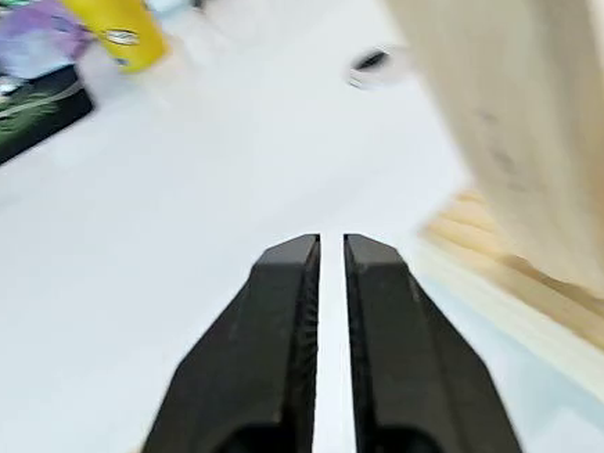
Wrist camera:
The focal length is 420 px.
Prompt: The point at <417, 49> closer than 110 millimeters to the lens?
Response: yes

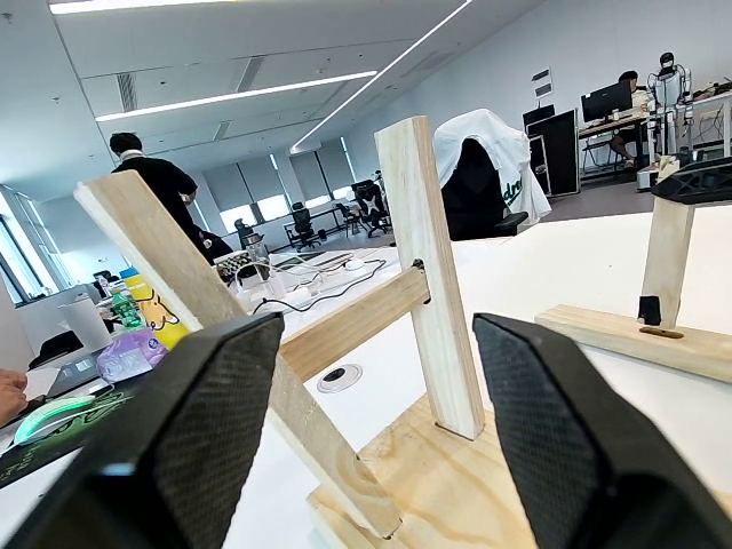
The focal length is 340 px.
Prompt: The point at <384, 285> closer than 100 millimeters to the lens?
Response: no

